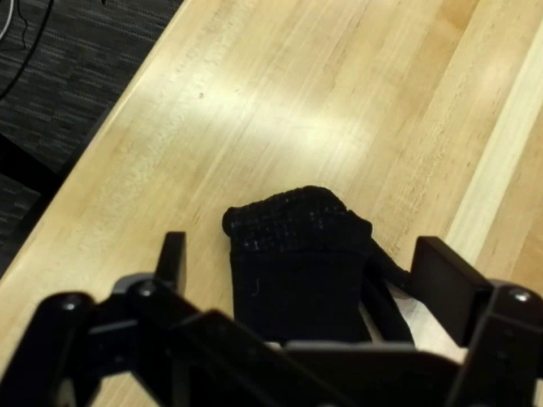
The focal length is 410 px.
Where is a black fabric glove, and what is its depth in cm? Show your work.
Location: (306, 249)
Opposite edges: (232, 280), (390, 260)
Span in the image = sqrt((390 - 232)**2 + (280 - 260)**2) = 159 px
Real span ~ 10.4 cm
Distance = focal length * real span / span in the image = 410 * 10.4 / 159 = 26.8 cm
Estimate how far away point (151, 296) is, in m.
0.110
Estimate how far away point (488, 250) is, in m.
0.304
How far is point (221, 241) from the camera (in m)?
0.295
